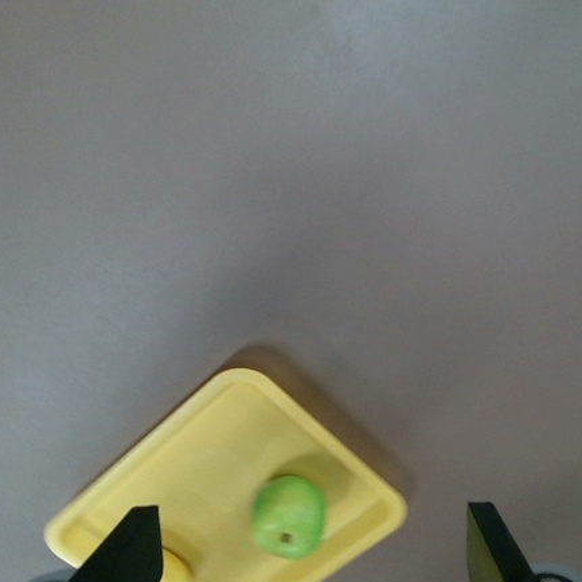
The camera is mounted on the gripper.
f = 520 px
**If I wanted my jaws lined up with the tray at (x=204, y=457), how far would I slide sideways? A rough figure will do. Write numbers in words.**
Fourteen centimetres left

**I need to line up with the apple. How far sideways? A rough figure will do. Write numbers in words.**
Five centimetres left

**My hand camera: how far up or down to the apple from my aim? A rough figure will do. Write numbers in words.**
Seventeen centimetres down

**Does the TCP fall short of the apple after 22 centimetres along its heading?**
Yep

